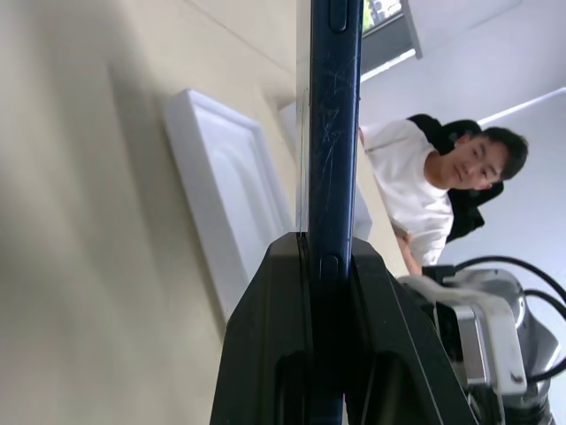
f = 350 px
Q1. Depth of the phone located at [335, 106] from the viewer? Tell me briefly.
A1. It's roughly 7.0 centimeters from the lens.

Q2. Give me the depth of the surface at [498, 299]. Tell me briefly.
A2. Maybe 17.9 centimeters.

Q3. Is the surface at [143, 257] more distant from the camera than 7 centimeters?
A3. yes

Q4. Let me check the distance from the surface at [92, 38] to the phone located at [335, 106]. Tell me briefly.
A4. Looks like 16.6 centimeters.

Q5. How do the surface at [123, 230] and the surface at [60, 258] compare, which is closer to the camera? Tell me briefly.
A5. That would be the surface at [60, 258].

Q6. Need the closer of the surface at [225, 42] and the surface at [42, 215] to the camera. Tell me briefly.
A6. That's the surface at [42, 215].

